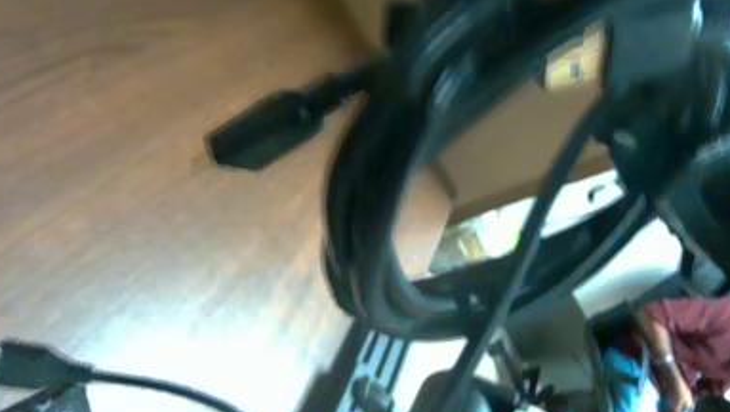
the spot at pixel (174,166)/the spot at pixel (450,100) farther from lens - The spot at pixel (174,166).
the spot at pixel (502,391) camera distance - 16.7 inches.
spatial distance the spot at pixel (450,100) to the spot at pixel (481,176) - 33.4 inches.
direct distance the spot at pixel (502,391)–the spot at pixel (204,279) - 9.3 inches.
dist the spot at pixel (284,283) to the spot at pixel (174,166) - 5.5 inches.
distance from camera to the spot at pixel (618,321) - 103.5 inches.
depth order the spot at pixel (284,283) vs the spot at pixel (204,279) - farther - The spot at pixel (284,283).
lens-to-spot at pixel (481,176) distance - 37.0 inches.
